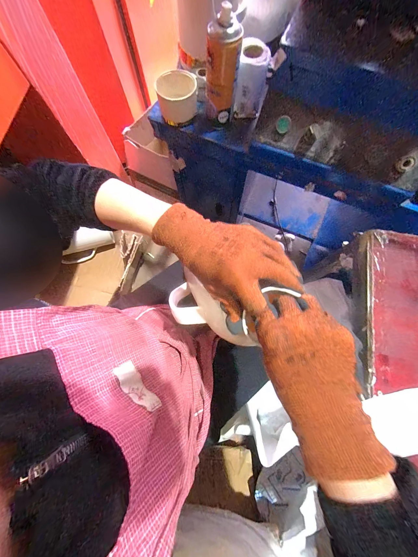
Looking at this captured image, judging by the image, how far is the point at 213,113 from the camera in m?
0.481

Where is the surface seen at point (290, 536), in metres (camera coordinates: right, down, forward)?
(0.153, 0.483, 0.400)

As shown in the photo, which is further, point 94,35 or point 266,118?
point 94,35

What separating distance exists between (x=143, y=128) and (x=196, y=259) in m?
0.948

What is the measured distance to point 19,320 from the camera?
0.586 feet

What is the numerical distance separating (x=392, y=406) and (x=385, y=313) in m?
0.148

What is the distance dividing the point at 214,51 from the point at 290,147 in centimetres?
21.8

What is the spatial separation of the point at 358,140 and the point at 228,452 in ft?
2.800

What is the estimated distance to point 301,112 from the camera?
1.337 feet

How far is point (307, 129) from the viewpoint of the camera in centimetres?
42.0

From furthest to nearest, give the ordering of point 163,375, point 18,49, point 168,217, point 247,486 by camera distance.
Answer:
point 247,486 → point 18,49 → point 163,375 → point 168,217

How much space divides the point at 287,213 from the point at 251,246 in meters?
0.932

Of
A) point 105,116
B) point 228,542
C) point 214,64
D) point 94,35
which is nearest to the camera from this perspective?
point 228,542

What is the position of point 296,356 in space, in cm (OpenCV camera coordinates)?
(6.7, 6.0, 16.4)

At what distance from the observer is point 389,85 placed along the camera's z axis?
0.354m

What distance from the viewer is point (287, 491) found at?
48.7cm

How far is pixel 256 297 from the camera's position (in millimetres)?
188

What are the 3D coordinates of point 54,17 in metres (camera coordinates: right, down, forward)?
(-0.479, -0.811, 0.663)

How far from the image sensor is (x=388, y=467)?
0.137 metres

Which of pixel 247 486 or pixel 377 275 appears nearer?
pixel 377 275

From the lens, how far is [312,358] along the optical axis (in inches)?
6.35

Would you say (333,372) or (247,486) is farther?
(247,486)

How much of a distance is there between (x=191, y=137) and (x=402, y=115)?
1.374 ft
